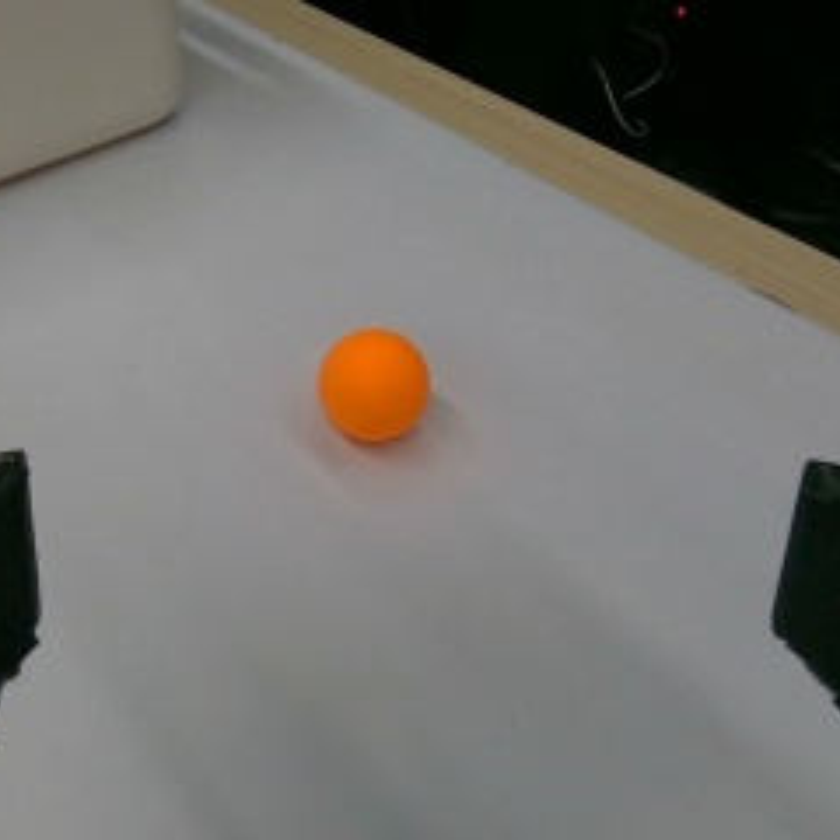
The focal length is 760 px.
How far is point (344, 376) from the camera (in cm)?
25.9
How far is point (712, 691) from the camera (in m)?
0.222
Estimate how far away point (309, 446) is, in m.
0.279
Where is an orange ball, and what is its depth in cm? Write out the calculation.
Pixel: (372, 376)
Edge pixels: (374, 330), (374, 442)
Size in the image = 442 - 330 = 112 px
Physical size ≈ 3.9 cm
Distance = focal length · physical size / size in the image = 760 · 3.9 / 112 = 26.5 cm
